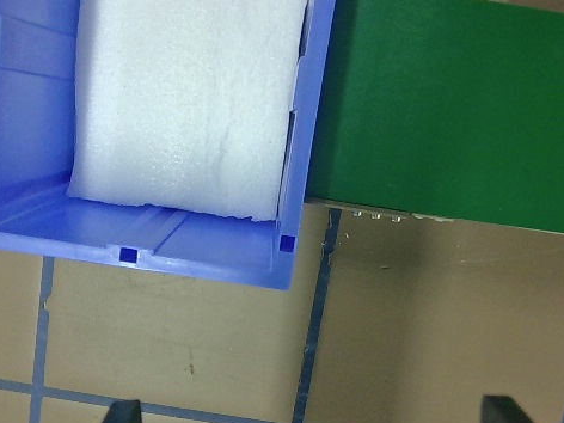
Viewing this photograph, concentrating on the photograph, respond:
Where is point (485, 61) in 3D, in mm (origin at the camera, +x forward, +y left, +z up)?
(380, -138, 102)

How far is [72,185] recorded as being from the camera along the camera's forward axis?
16.97 inches

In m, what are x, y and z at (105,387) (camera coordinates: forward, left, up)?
(0.501, 0.161, -0.161)

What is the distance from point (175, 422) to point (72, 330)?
0.126m

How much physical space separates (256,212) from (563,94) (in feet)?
0.763

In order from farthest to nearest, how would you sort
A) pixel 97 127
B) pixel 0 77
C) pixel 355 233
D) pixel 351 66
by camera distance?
pixel 355 233 > pixel 97 127 > pixel 351 66 > pixel 0 77

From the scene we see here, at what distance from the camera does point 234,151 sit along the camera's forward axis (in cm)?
42.8

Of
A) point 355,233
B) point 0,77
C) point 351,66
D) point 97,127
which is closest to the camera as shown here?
point 0,77

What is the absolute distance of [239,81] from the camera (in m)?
0.419

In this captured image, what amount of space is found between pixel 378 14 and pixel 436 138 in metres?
0.093

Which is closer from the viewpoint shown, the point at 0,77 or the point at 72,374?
the point at 0,77

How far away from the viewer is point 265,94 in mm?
421

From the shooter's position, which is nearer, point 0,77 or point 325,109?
point 0,77

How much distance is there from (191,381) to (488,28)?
0.375 m

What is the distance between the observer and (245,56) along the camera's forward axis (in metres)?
0.416

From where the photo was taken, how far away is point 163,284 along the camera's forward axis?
483 mm

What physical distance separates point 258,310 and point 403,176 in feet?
0.592

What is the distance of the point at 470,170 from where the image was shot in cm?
39.2

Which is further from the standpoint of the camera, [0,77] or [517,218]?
[517,218]

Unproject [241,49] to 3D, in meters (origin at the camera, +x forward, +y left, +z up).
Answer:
(0.414, 0.030, 0.121)

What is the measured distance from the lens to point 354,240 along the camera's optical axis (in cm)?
47.6

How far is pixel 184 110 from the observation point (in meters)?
0.422

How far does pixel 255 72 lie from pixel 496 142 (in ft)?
0.592
